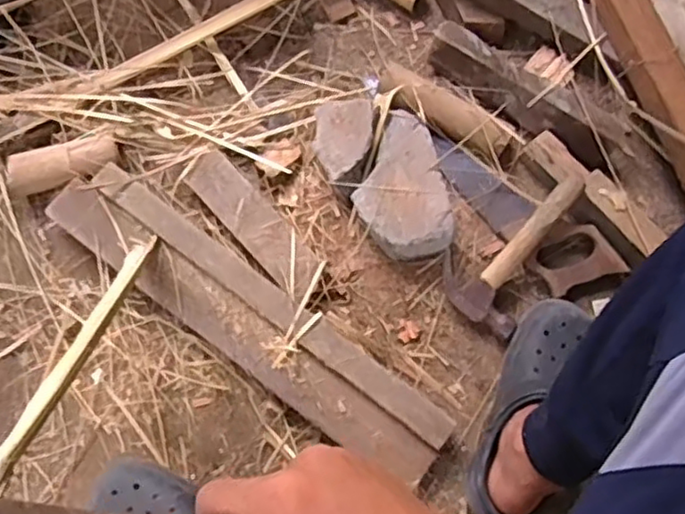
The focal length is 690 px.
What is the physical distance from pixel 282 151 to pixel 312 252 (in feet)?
0.498

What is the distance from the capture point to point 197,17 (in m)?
0.969

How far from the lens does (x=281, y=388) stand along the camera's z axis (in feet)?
2.653

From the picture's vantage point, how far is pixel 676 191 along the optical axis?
88.7cm

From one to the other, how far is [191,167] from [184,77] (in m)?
0.149

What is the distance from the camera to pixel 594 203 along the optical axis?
0.845 meters

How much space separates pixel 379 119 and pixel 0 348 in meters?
0.556

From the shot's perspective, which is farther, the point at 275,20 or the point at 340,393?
the point at 275,20

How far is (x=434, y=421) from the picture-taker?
2.547ft

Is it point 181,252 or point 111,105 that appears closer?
point 181,252

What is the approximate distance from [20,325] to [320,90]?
491 mm

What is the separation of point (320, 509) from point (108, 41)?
826 mm

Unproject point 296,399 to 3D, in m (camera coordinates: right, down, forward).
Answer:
(-0.053, 0.166, 0.803)

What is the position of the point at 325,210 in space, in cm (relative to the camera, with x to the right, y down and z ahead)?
(-2.3, -6.1, 90.1)

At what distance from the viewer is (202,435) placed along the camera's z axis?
2.745 feet

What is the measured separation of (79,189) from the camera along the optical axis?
849 mm

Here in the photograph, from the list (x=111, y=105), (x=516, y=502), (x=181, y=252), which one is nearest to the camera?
(x=516, y=502)

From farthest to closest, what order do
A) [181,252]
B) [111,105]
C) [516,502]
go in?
[111,105], [181,252], [516,502]

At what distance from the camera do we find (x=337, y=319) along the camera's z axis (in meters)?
0.852

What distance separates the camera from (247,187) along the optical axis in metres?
0.874

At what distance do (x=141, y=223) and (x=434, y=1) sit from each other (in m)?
0.511

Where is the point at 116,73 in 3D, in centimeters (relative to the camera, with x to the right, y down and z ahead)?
(-30.3, -24.6, 92.7)
